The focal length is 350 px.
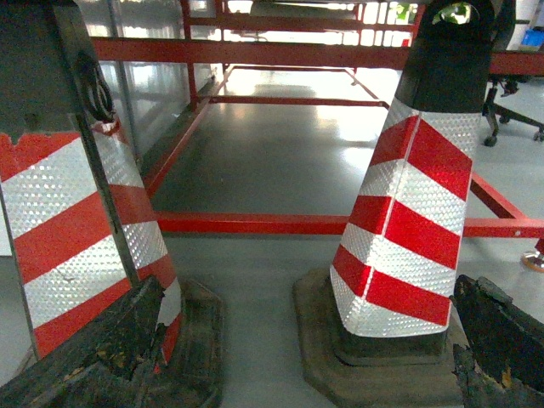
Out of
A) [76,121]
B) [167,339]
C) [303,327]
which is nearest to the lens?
[76,121]

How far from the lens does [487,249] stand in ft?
3.45

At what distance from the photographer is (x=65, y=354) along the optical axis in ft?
0.23

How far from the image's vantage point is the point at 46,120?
37.7 cm

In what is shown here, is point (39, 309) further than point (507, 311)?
Yes

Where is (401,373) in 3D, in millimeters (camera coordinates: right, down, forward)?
(231, 305, 648)

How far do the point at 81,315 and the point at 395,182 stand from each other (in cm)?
49.0

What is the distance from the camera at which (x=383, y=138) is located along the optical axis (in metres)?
0.56

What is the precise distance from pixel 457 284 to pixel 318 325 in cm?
67.7

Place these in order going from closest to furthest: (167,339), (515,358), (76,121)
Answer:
1. (515,358)
2. (76,121)
3. (167,339)

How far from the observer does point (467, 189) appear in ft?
1.73

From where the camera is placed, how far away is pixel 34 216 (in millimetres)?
416

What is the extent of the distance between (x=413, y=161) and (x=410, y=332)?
32.9 centimetres

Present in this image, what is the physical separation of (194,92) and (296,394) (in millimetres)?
1821

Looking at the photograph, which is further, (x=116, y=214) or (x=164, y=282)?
(x=164, y=282)

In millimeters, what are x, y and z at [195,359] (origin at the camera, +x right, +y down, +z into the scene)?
(-154, 269, 630)

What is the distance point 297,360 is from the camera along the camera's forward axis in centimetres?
69.7

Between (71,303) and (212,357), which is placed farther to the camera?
(212,357)

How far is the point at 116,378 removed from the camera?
0.07m

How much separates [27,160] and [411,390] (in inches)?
27.22

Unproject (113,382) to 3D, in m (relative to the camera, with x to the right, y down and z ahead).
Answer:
(-0.035, 0.036, 0.073)

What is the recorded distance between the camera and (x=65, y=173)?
15.76 inches

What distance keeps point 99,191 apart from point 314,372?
0.49m
